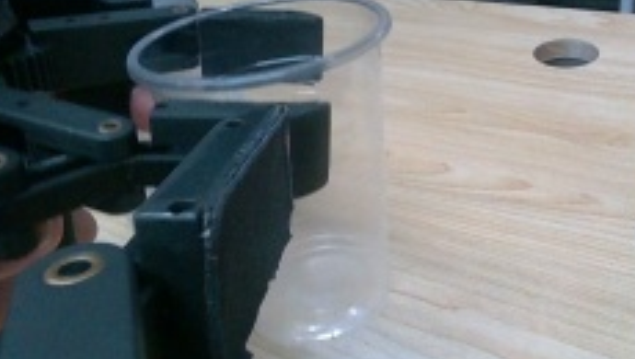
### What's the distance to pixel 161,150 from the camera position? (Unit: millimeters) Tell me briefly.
Approximately 139 mm.

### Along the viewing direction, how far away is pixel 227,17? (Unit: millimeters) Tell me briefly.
Maybe 192 mm.

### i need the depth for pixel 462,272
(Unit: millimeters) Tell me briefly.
Roughly 289 mm from the viewpoint.

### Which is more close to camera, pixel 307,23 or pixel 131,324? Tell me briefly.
Closer: pixel 131,324

